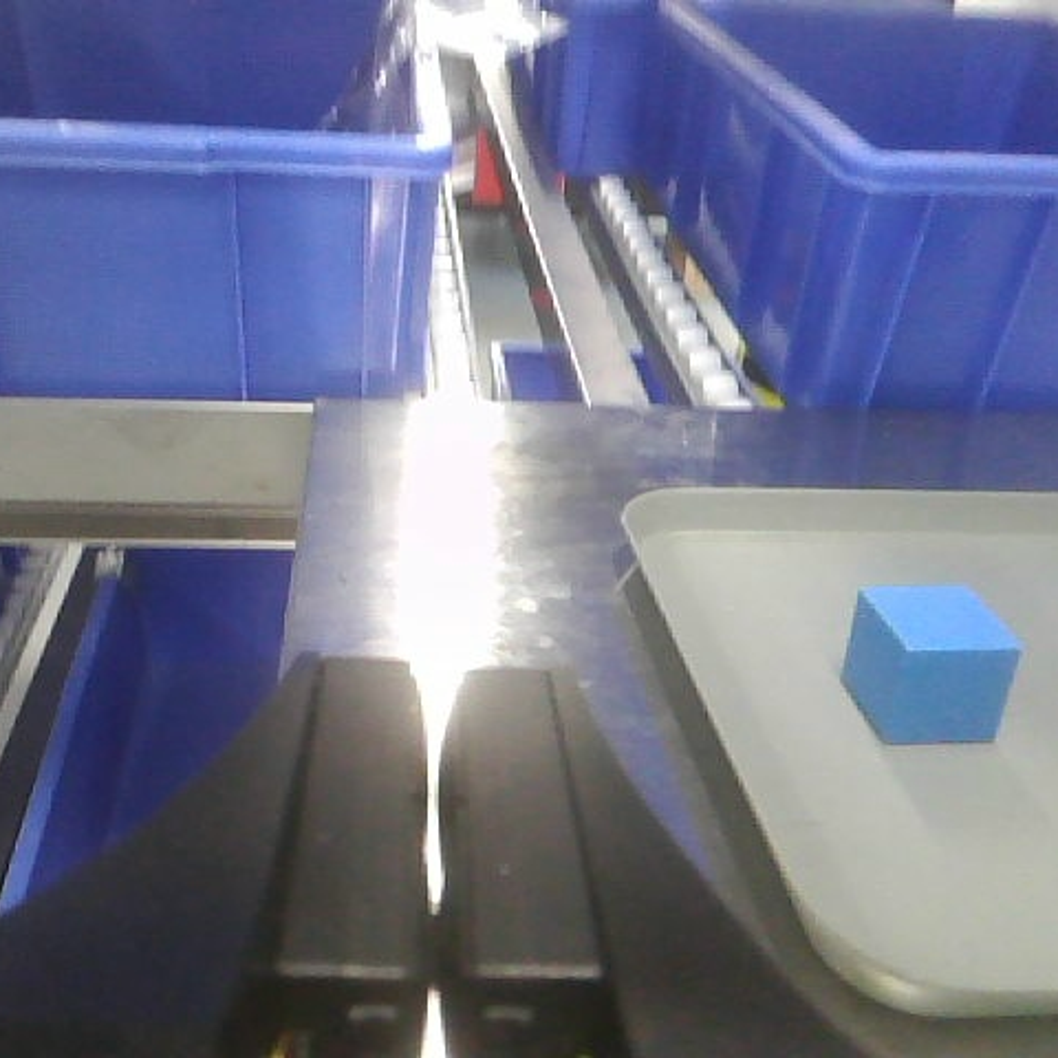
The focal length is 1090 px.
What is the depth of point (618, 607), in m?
0.40
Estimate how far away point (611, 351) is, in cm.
66.1
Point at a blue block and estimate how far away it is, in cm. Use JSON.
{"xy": [931, 655], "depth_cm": 31.8}
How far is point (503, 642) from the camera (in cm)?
38.0
